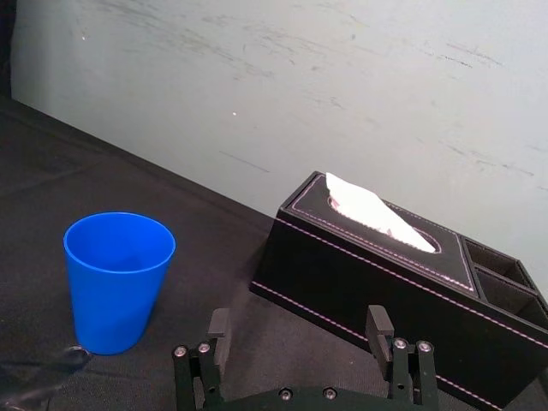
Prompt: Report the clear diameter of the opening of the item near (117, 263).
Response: approximately 6.0 cm

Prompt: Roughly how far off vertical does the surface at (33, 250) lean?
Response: approximately 90°

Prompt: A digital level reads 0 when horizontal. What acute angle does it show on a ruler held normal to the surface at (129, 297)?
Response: approximately 6°

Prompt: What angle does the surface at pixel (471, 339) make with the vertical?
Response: approximately 1°

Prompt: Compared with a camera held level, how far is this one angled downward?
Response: approximately 27°

